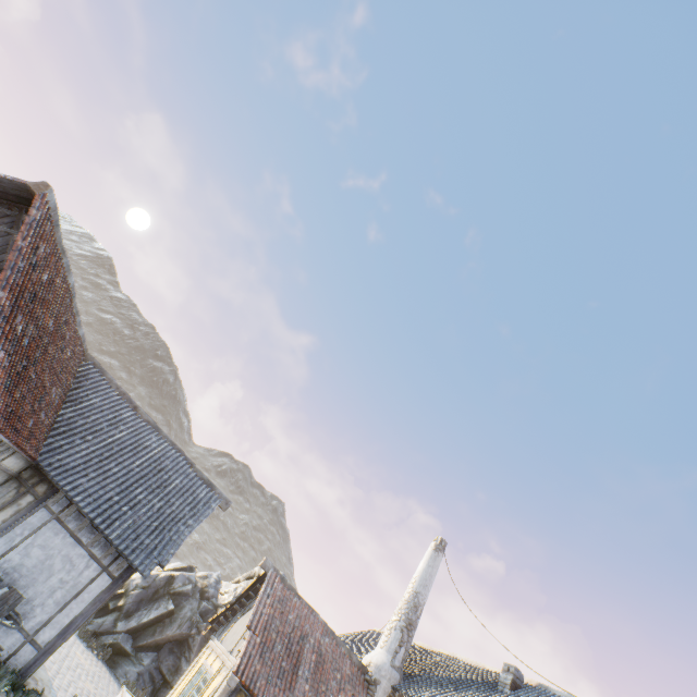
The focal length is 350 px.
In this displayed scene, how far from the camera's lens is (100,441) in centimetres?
1093

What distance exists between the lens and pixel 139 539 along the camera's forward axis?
9.70 m

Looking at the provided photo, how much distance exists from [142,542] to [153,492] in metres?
1.66

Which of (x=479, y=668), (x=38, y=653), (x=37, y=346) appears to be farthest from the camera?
(x=479, y=668)

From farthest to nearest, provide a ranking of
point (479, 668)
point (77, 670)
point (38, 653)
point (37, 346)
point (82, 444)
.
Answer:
point (479, 668) > point (77, 670) > point (82, 444) > point (38, 653) > point (37, 346)

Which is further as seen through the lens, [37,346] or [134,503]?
[134,503]

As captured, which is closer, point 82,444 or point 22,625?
point 22,625

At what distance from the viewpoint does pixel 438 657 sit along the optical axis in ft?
53.1

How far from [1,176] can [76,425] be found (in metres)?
7.16

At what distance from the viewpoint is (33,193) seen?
6832mm

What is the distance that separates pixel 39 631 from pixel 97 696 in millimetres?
5269

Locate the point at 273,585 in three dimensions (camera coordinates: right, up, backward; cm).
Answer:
(-278, -883, -1299)

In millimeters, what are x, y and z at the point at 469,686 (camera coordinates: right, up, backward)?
(4522, -12591, -12977)

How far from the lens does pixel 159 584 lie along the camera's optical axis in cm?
1767

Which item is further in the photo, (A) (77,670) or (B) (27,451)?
(A) (77,670)

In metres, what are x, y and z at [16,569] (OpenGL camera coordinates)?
(-8.33, -5.54, -8.76)

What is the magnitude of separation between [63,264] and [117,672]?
55.1 feet

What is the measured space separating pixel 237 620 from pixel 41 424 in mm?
9851

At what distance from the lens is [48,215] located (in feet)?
23.4

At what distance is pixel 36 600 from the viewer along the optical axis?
8.70 metres

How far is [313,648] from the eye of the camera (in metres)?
12.4

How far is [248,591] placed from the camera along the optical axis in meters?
13.5

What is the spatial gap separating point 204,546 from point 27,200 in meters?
77.0
